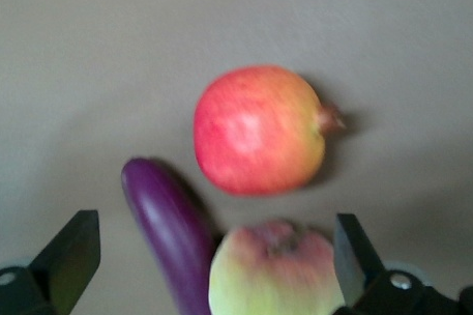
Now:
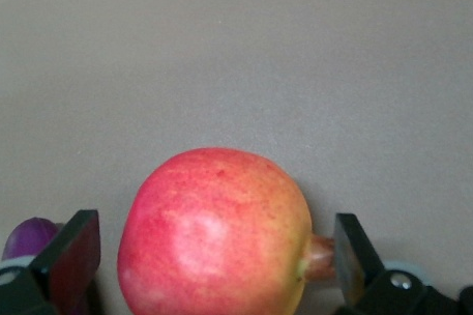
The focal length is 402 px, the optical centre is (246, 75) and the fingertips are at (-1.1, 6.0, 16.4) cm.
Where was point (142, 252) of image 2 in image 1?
[209, 150]
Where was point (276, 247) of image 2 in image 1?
[292, 120]
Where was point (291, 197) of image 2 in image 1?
[294, 86]
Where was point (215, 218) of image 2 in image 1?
[247, 115]
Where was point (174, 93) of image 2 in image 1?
[194, 39]
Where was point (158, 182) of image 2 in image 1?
[205, 104]
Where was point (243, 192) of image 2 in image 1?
[261, 93]
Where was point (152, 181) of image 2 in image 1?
[201, 105]
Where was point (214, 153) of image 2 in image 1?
[235, 74]
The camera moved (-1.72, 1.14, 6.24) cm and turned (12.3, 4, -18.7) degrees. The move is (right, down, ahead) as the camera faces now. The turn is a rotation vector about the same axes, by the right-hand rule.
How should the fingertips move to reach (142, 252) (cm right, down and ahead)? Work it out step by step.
In image 1: (209, 150)
Lens distortion: small
Without the rotation = (209, 150) rotated by (-12.3, -4, 18.7) degrees = (139, 222)
Shift in y = 222 − 252 = -30 px
Pixels from centre = 222 − 75 = 147 px
Depth = (focal length × move down − pixels from centre × move ahead) ÷ shift = (402 × 1.14 − 147 × 6.24) ÷ (-30) = (458.28 − 917.28) ÷ (-30) = -459 ÷ (-30) = 15.3 cm
Right of the camera = (x − centre x) × depth ÷ focal length = (142 − 246) × 15.3 ÷ 402 = -4.0 cm
Down from the camera = (y − centre y) × depth ÷ focal length = (252 − 75) × 15.3 ÷ 402 = 6.7 cm
From the fingertips = (right, down, depth) − fingertips = (-4.0, 6.7, 15.3) − (-1.1, 6.0, 16.4) = (-2.9, 0.7, -1.1) cm
Between the fingers? maybe
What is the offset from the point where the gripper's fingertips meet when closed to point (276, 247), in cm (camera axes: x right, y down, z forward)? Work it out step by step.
In image 1: (292, 120)
Lens distortion: small
Without the rotation = (292, 120) rotated by (-12.3, -4, 18.7) degrees = (234, 218)
Shift in x = 234 − 276 = -42 px
Pixels from centre = 234 − 246 = -12 px
Depth = (focal length × move right − pixels from centre × move ahead) ÷ shift = (402 × (-1.72) − (-12) × 6.24) ÷ (-42) = (-691.44 − (-74.88)) ÷ (-42) = -616.56 ÷ (-42) = 14.7 cm
Right of the camera = (x − centre x) × depth ÷ focal length = (276 − 246) × 14.7 ÷ 402 = 1.1 cm
Down from the camera = (y − centre y) × depth ÷ focal length = (247 − 75) × 14.7 ÷ 402 = 6.3 cm
From the fingertips = (right, down, depth) − fingertips = (1.1, 6.3, 14.7) − (-1.1, 6.0, 16.4) = (2.2, 0.3, -1.7) cm
Between the fingers? maybe
